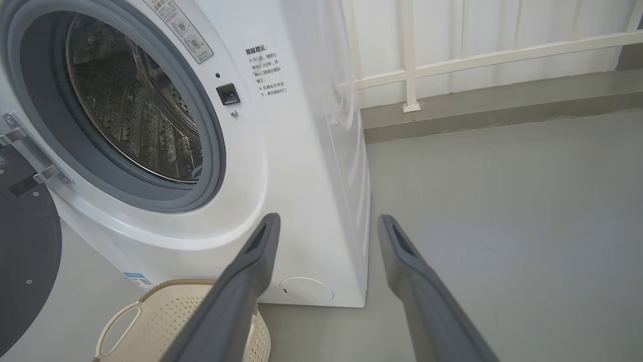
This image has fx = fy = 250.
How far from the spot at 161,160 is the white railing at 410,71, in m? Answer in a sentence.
Going straight from the white railing at 410,71 to the spot at 161,160 covers 0.886 m.
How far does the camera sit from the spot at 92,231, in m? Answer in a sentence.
From the viewpoint of this photo, the spot at 92,231 is 0.487 m away.
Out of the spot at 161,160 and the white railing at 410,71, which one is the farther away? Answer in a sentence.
Measured from the camera, the farther of the spot at 161,160 and the white railing at 410,71 is the white railing at 410,71.
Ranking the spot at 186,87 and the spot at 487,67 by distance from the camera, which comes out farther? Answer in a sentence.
Of the spot at 186,87 and the spot at 487,67, the one farther from the camera is the spot at 487,67.
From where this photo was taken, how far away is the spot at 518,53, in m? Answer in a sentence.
Judging by eye, the spot at 518,53 is 0.856 m from the camera.
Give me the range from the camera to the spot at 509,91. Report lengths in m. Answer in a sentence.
The distance between the lens and the spot at 509,91 is 0.959 m.
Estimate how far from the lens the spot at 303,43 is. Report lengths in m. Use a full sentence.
The distance between the camera and the spot at 303,43 comes out to 0.241 m.
